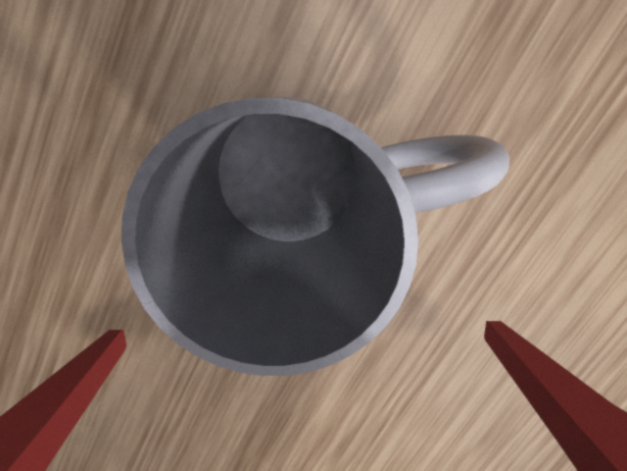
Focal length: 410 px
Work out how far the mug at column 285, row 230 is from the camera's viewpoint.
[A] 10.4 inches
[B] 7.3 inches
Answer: B
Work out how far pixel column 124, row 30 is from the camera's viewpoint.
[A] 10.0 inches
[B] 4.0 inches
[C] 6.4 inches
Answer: C
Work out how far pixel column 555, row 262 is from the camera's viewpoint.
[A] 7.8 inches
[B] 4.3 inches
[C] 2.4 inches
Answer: A
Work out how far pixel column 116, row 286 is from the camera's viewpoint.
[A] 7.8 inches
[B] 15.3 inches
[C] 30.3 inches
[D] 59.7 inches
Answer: A
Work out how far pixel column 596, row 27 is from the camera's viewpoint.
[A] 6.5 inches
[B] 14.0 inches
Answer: A
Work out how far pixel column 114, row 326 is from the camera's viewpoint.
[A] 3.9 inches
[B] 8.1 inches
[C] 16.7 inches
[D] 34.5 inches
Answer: B
